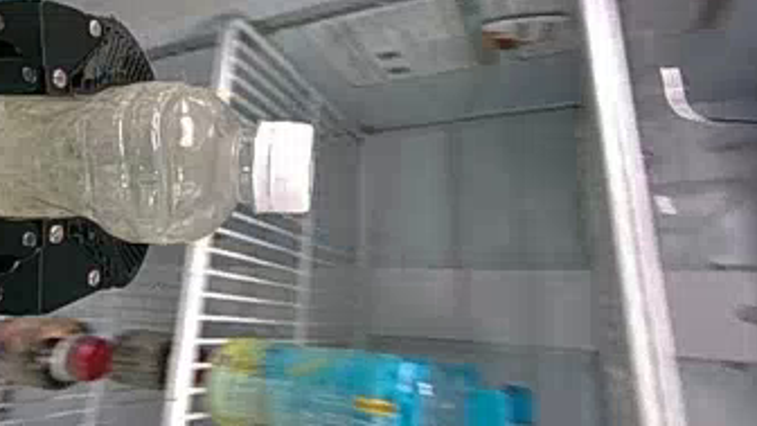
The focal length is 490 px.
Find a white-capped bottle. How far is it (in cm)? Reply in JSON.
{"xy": [140, 158], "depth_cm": 13.0}
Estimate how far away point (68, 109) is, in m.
0.131
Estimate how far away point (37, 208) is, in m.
0.134
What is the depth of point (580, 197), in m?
0.577
